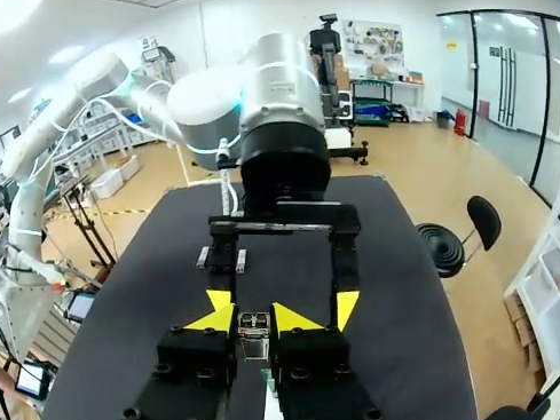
I'm wondering how far point [450, 285] is from point [443, 164]. In millimetres, please.
Approximately 1739mm
Point [64, 190] vs point [370, 347]: how much deeper into the scene is the first? In millimetres, please.
Approximately 683mm
In this image, which is closer: point [443, 164] or point [171, 174]?
Point [443, 164]
Measure point [171, 174] to point [64, 190], straight line. In millimetres, please.
Approximately 1788mm
What's the depth to point [212, 340]? In millimetres, please.
Approximately 74mm
Estimate depth: point [450, 285]. In millimetres, please.
Approximately 1110mm
Give an estimate of the distance between point [110, 166] and point [212, 340]. In millimetres, please.
Approximately 3943mm
Could you estimate how far point [110, 166] is from the camera? In millimetres, please.
Approximately 2994mm
